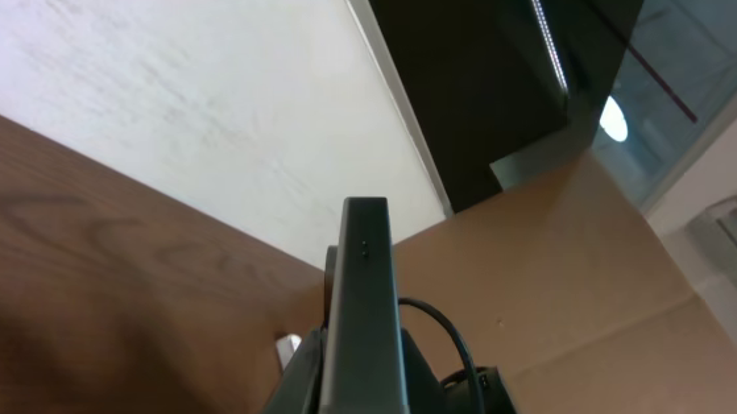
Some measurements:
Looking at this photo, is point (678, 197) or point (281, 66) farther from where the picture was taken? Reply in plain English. Point (678, 197) is the more distant one.
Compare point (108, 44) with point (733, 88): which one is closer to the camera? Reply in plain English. Point (108, 44) is in front.
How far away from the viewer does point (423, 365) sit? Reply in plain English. About 8 centimetres.
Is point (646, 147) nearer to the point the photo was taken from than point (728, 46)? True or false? false
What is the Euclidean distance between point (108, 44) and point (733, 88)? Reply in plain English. Roughly 272 centimetres in a straight line.
